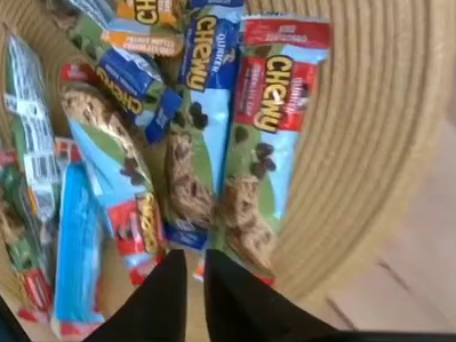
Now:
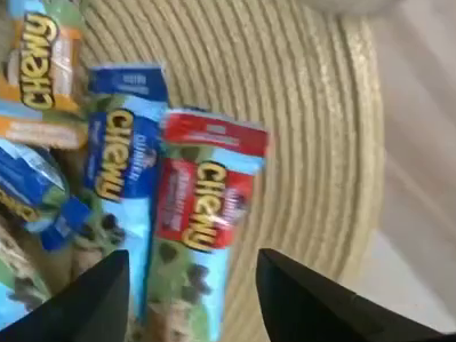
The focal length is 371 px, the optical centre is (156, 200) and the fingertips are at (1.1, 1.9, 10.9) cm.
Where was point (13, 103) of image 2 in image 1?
[129, 21]
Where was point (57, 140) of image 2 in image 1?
[160, 48]
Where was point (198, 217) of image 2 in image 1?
[266, 103]
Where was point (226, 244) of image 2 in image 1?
[290, 126]
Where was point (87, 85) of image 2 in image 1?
[185, 5]
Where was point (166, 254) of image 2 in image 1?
[239, 135]
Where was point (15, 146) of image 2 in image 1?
[129, 53]
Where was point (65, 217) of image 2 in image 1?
[163, 108]
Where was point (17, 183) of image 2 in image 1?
[129, 80]
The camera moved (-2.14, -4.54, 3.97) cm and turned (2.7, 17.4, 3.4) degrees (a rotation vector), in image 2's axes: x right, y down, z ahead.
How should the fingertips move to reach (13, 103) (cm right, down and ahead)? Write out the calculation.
Same point in image 1: (129, 21)
Lens distortion: small
Corrected for the turn = (129, 21) rotated by (-2.7, -17.4, -3.4) degrees = (0, 35)
Parallax in y = 35 − 103 = -68 px
Pixels from centre = 35 − 200 = -165 px
Depth = (focal length × move down − pixels from centre × move ahead) / parallax = (371 × (-4.54) − (-165) × 3.97) / (-68) = (-1684.34 − (-655.05)) / (-68) = -1029.29 / (-68) = 15.1 cm
Right of the camera = (x − centre x) × depth / focal length = (13 − 156) × 15.1 / 371 = -5.8 cm
Down from the camera = (y − centre y) × depth / focal length = (103 − 200) × 15.1 / 371 = -3.9 cm
Offset = (right, down, depth) − fingertips = (-5.8, -3.9, 15.1) − (1.1, 1.9, 10.9) = (-6.9, -5.8, 4.2) cm
Between the fingers? no
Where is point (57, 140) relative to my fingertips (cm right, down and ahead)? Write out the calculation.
Same point in image 1: (160, 48)
Lens distortion: small
Corrected for the turn = (160, 48) rotated by (-2.7, -17.4, -3.4) degrees = (36, 65)
Parallax in y = 65 − 140 = -75 px
Pixels from centre = 65 − 200 = -135 px
Depth = (focal length × move down − pixels from centre × move ahead) / parallax = (371 × (-4.54) − (-135) × 3.97) / (-75) = (-1684.34 − (-535.95)) / (-75) = -1148.39 / (-75) = 15.3 cm
Right of the camera = (x − centre x) × depth / focal length = (57 − 156) × 15.3 / 371 = -4.1 cm
Down from the camera = (y − centre y) × depth / focal length = (140 − 200) × 15.3 / 371 = -2.5 cm
Offset = (right, down, depth) − fingertips = (-4.1, -2.5, 15.3) − (1.1, 1.9, 10.9) = (-5.2, -4.4, 4.4) cm
Between the fingers? no
